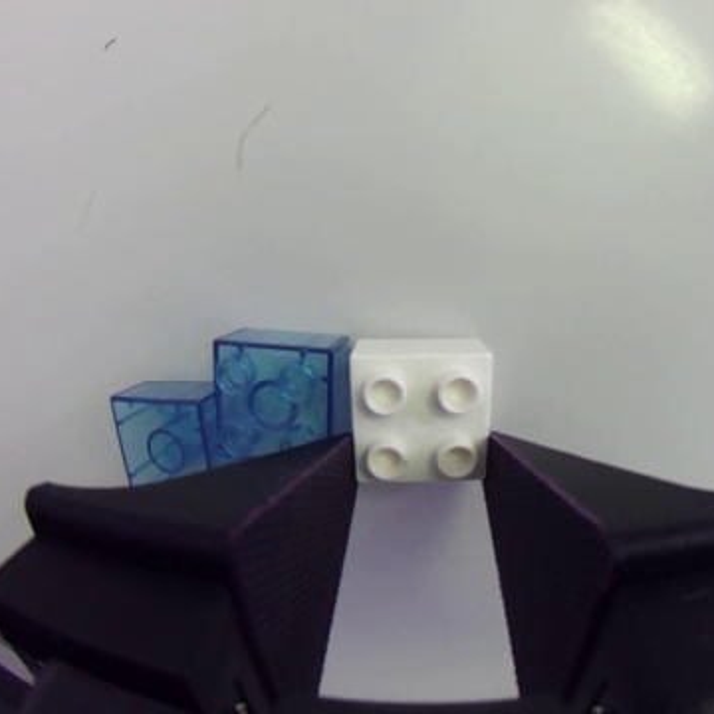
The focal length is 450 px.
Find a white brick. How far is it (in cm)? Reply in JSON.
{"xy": [423, 393], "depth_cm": 10.1}
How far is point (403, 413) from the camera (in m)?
0.101
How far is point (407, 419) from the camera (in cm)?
10.1
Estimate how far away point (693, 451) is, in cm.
11.8
